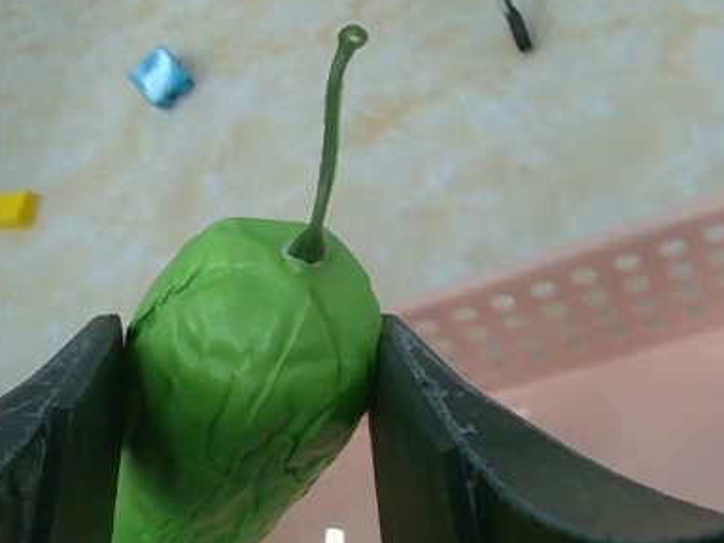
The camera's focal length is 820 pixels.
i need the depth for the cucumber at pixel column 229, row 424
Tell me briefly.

I'd estimate 122 mm.

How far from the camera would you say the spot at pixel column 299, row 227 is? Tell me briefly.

About 131 mm from the camera.

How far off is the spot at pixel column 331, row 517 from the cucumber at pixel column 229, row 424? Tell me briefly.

About 261 mm.

